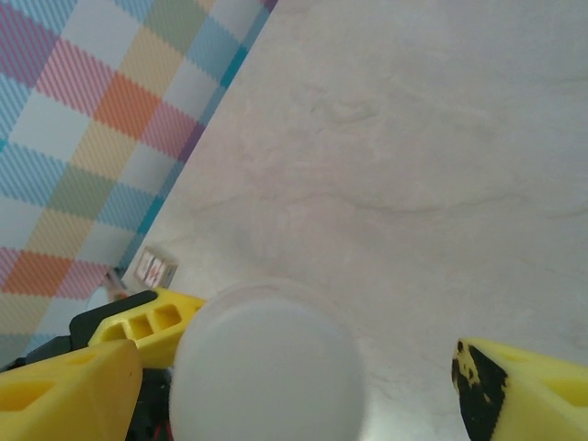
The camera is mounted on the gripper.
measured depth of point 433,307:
36 centimetres
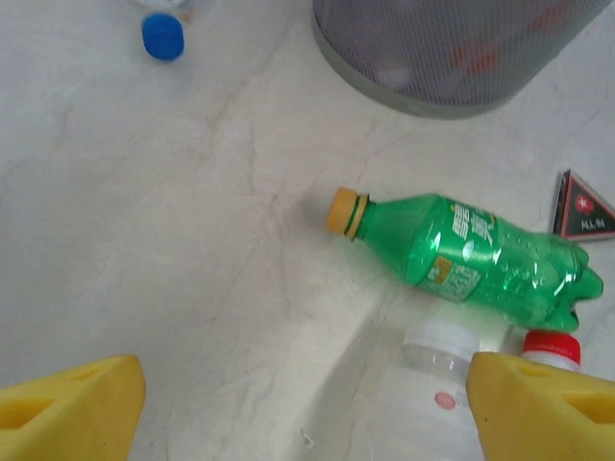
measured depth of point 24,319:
23 centimetres
